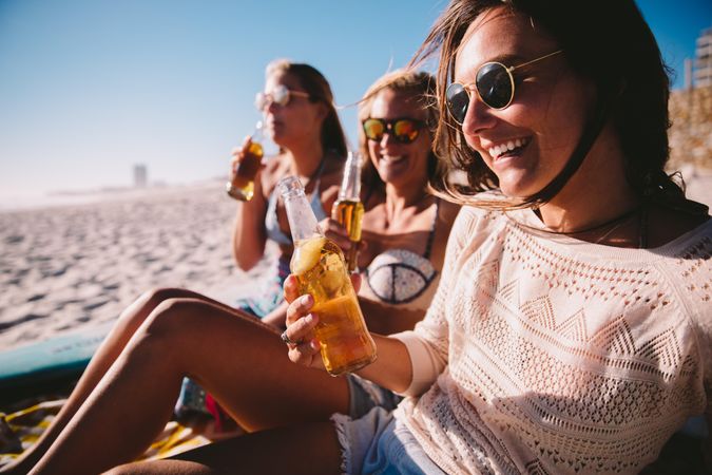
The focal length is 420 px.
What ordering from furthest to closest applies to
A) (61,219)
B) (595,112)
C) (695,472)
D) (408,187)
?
(61,219)
(408,187)
(695,472)
(595,112)

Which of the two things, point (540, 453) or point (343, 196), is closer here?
point (540, 453)

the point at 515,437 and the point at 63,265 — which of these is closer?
the point at 515,437

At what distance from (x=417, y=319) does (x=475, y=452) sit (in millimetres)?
1156

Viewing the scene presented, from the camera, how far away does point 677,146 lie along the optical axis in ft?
65.8

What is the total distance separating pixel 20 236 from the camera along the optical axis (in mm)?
12258

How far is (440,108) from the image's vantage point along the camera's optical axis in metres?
1.79

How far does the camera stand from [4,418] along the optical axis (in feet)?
8.00

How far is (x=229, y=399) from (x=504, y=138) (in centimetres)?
156

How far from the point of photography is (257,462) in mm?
1524

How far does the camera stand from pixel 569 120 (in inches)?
52.3

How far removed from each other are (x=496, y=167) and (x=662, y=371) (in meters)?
0.77

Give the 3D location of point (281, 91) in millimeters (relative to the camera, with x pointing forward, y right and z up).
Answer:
(3646, -643, 1255)

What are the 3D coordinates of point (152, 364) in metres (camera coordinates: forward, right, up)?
(1.72, -0.82, -0.51)

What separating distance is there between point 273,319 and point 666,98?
234 cm

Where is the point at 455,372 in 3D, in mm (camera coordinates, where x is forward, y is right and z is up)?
(1700, 397, -539)

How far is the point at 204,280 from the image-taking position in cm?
700

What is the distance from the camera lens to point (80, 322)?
5180 mm

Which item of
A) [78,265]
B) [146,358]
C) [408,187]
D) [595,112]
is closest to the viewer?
[595,112]

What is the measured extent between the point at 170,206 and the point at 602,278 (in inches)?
812

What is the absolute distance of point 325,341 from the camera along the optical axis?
4.70ft

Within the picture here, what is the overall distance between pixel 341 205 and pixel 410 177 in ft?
2.66

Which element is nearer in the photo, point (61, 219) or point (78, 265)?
point (78, 265)
